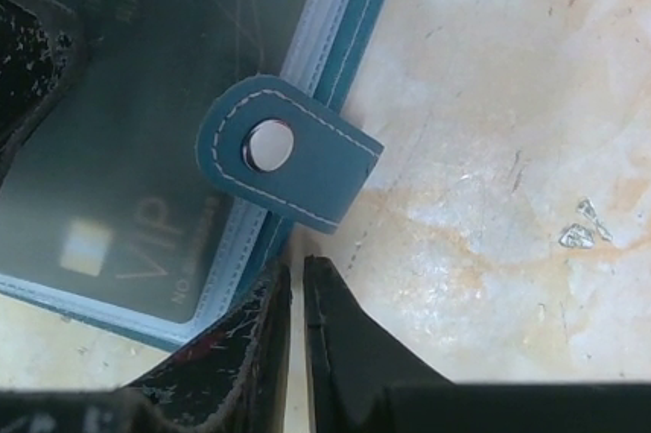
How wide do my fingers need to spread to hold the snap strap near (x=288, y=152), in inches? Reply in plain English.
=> From the image, the width of the snap strap near (x=288, y=152) is estimated at 0.9 in.
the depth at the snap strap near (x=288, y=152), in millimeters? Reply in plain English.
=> The snap strap near (x=288, y=152) has a depth from the camera of 128 mm.
